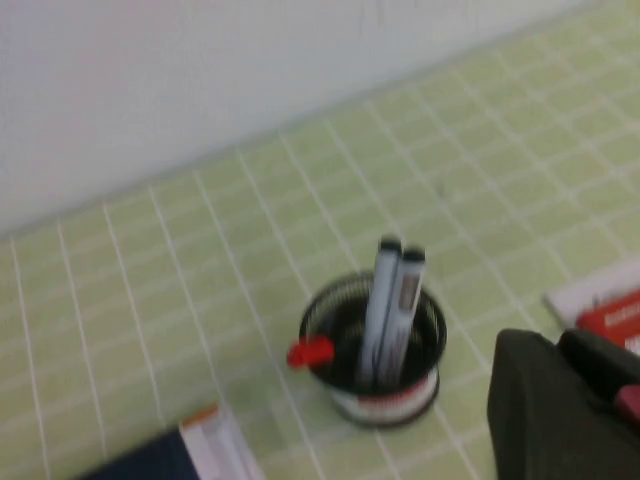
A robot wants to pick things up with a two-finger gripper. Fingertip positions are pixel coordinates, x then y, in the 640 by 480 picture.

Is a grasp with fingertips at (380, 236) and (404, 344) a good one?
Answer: Yes

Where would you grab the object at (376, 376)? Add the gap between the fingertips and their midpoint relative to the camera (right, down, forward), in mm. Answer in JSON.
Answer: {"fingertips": [[368, 267], [441, 285]], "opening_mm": 48, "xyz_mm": [58, 18, 385]}

